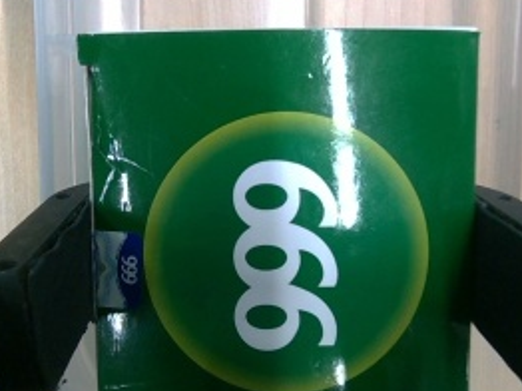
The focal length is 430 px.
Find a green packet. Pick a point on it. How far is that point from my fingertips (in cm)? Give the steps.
Where the fingertips would meet: pixel (270, 202), depth ≈ 11.2 cm
Green packet: pixel (281, 138), depth ≈ 7.7 cm
Forward = object depth − fingertip depth = 7.7 − 11.2 = -3.5 cm
Right of the fingertips ≈ -0.1 cm
Down from the fingertips ≈ -1.3 cm
Total distance = √(forward² + right² + down²) = √((-3.5)² + (-0.1)² + (-1.3)²) = 3.7 cm
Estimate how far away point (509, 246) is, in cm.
7.4
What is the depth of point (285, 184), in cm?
7.8
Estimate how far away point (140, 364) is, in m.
0.084
